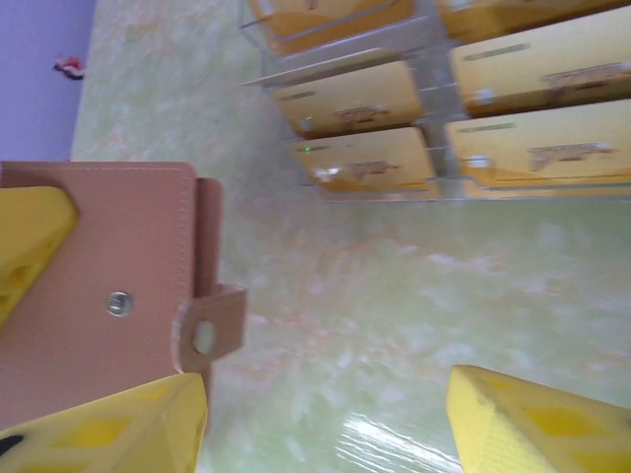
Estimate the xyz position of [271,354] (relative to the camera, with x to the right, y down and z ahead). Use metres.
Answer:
(-0.036, 0.090, 0.296)

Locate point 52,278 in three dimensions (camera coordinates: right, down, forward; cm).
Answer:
(-9.9, 1.5, 14.2)

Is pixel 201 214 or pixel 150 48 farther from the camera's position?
pixel 150 48

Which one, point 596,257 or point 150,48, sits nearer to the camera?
point 596,257

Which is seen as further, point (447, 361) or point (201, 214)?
point (447, 361)

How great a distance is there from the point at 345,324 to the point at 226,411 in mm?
138

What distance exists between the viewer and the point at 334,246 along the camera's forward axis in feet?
0.90

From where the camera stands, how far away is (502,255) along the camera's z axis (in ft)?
0.69

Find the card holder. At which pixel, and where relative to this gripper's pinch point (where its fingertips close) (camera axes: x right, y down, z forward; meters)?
(100, 286), offset (-0.082, -0.018, 0.048)

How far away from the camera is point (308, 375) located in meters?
0.28

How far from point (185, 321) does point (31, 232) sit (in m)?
0.07

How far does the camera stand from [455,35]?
0.18 meters

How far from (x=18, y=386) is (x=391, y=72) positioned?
0.21m

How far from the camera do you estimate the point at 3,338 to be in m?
0.14

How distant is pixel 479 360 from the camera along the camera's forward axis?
213 millimetres

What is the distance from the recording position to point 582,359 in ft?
0.61

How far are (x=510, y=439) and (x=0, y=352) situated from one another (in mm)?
170

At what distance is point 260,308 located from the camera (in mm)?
308
